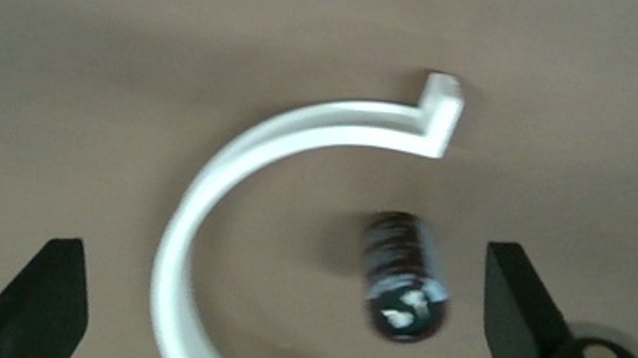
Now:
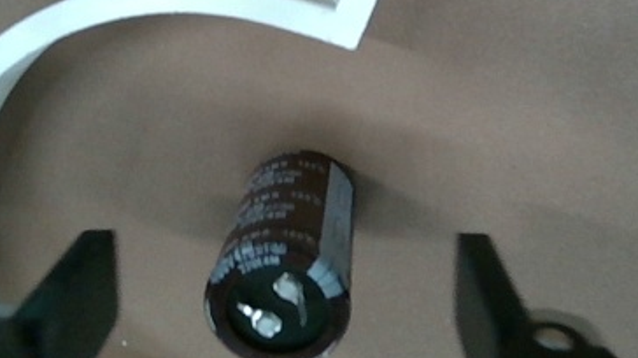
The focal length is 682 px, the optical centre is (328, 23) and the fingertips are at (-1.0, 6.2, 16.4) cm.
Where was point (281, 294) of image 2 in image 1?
[407, 302]
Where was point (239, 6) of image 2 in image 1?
[363, 138]
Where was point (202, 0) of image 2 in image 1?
[339, 137]
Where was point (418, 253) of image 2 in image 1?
[472, 267]
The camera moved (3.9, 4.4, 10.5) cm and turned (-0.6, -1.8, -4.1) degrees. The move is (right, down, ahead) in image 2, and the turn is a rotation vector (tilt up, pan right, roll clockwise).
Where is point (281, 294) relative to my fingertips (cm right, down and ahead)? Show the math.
In image 1: (407, 302)
Lens distortion: small
Without the rotation = (407, 302) rotated by (0.6, 1.8, 4.1) degrees = (408, 300)
Disparity in x = 408 - 281 = 127 px
Pixels from centre = 408 - 328 = 80 px
Depth = (focal length * move right - pixels from centre * move ahead) / disparity = (682 * 3.9 - 80 * 10.5) / 127 = (2659.8 - 840) / 127 = 1819.8 / 127 = 14.3 cm
Right of the camera = (x - centre x) * depth / focal length = (281 - 328) * 14.3 / 682 = -1.0 cm
Down from the camera = (y - centre y) * depth / focal length = (294 - 23) * 14.3 / 682 = 5.7 cm
Offset = (right, down, depth) - fingertips = (-1.0, 5.7, 14.3) - (-1.0, 6.2, 16.4) = (0.0, -0.5, -2.1) cm
Is that point where the fingertips would close? yes
